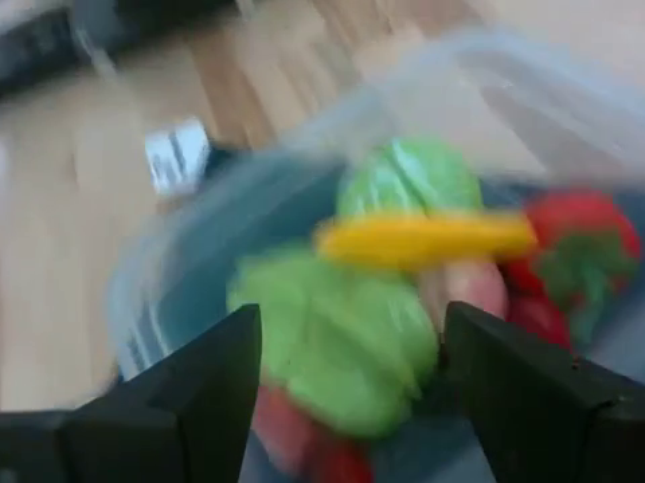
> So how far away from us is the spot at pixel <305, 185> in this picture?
212 mm.
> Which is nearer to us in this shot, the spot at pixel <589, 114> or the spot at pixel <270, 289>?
The spot at pixel <270, 289>.
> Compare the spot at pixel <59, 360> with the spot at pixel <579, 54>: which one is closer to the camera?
The spot at pixel <59, 360>.
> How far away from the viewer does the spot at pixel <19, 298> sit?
216 mm.
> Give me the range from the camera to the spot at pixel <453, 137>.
213 mm.
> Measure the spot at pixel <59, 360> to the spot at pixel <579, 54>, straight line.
293 mm.
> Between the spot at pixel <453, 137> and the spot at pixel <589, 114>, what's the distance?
62 mm.
